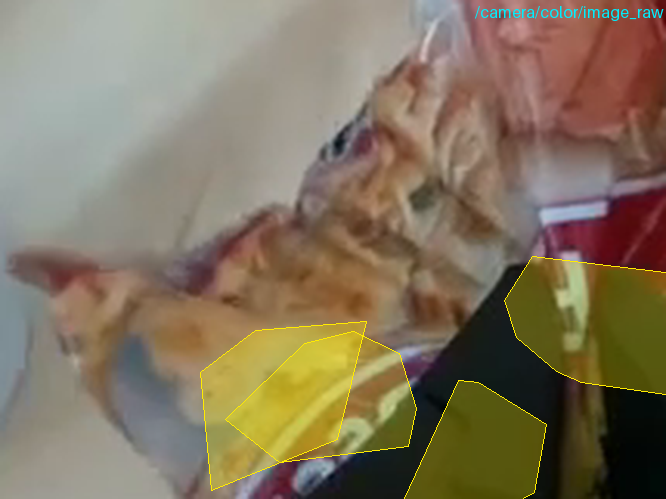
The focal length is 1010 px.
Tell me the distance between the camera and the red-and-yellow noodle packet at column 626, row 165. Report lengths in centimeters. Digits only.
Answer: 11.4
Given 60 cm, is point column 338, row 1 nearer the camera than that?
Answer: Yep.
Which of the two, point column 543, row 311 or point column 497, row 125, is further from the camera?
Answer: point column 497, row 125
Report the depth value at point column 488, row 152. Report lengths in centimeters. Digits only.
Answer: 12.0
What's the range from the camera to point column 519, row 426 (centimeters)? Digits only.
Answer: 7.0
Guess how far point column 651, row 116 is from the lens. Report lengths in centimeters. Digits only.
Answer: 11.7
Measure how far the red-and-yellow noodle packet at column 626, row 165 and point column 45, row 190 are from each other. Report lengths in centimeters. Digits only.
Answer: 21.2
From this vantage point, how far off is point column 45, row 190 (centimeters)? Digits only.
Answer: 29.3
